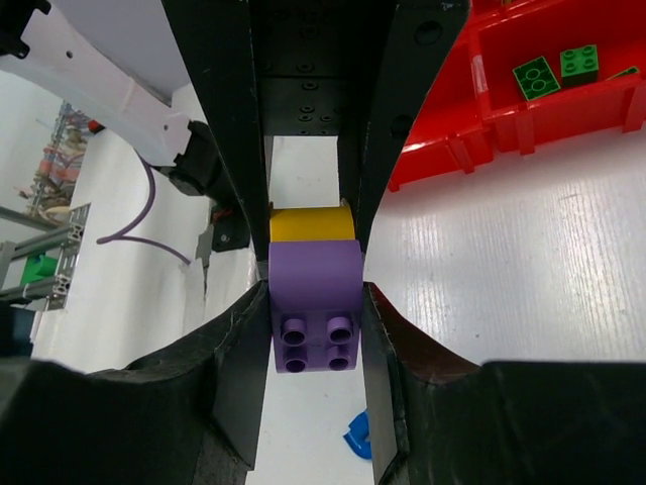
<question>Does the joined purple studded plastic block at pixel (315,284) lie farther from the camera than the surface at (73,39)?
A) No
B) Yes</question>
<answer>A)</answer>
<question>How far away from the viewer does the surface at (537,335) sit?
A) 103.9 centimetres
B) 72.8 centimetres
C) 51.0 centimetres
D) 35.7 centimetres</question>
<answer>D)</answer>
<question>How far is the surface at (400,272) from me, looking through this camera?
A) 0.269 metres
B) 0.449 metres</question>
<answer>B)</answer>
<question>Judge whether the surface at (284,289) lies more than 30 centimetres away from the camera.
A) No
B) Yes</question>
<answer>A)</answer>
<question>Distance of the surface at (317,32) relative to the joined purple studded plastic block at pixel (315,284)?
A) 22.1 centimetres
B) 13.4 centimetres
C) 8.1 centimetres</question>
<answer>C)</answer>
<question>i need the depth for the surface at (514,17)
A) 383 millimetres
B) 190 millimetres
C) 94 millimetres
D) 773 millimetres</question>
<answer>A)</answer>
